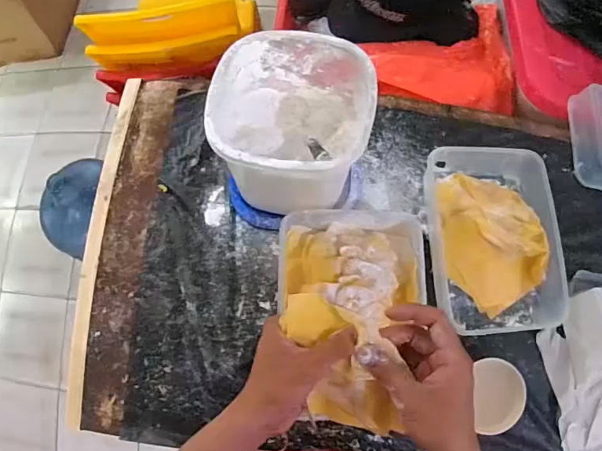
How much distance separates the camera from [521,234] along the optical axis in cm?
59.9

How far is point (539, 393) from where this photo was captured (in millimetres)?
552

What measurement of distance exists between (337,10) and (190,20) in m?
0.284

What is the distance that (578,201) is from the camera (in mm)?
650

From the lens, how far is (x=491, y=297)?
589mm

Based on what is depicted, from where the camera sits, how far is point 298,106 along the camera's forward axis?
23.47 inches

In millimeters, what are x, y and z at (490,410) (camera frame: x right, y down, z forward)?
(234, 226, 536)

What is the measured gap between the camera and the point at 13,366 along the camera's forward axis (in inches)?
54.82

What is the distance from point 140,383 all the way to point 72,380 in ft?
0.324

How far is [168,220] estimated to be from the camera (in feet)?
2.078

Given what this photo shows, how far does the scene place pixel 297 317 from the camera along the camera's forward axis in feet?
1.269

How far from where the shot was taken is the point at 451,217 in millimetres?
608

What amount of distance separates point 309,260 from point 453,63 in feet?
1.647

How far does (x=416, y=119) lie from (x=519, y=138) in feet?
0.532

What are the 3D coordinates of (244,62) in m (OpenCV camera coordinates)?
(-0.064, -0.181, 0.515)

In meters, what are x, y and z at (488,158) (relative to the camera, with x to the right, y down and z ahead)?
(0.257, -0.099, 0.634)

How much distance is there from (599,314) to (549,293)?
76mm
